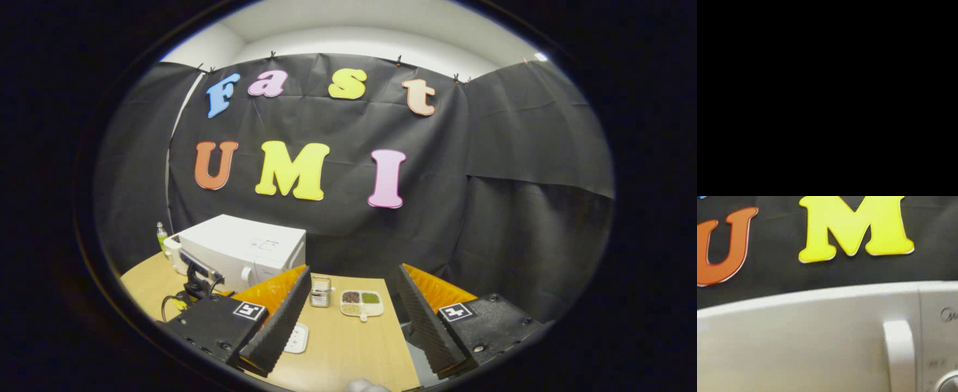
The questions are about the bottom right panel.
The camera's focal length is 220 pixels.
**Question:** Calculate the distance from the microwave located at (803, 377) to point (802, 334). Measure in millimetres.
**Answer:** 48mm

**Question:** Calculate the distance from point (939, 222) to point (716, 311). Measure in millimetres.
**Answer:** 668mm

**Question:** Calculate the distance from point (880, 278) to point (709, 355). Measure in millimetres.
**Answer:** 521mm

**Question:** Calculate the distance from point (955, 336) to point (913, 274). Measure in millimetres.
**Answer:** 473mm

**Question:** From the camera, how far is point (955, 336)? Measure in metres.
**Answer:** 0.160m

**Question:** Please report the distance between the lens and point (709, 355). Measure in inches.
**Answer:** 8.0in

